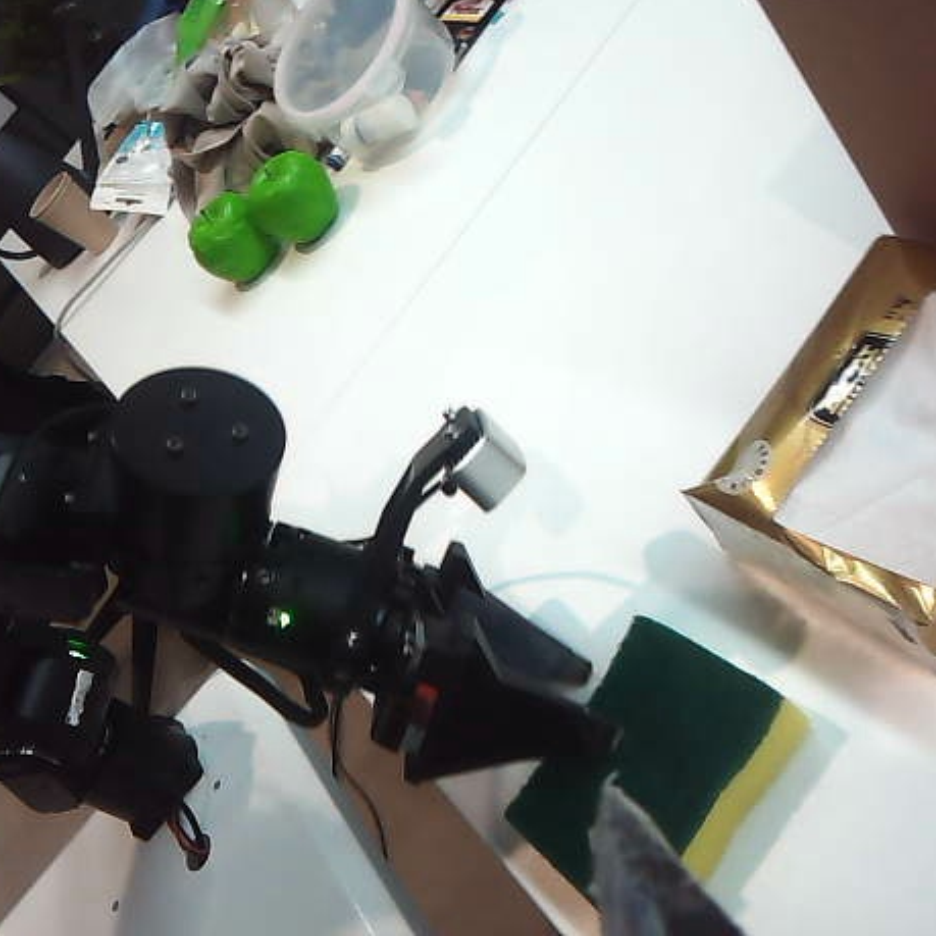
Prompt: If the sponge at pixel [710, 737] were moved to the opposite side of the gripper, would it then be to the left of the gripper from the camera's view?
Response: yes

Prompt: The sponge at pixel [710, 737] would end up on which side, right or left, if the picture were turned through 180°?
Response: left

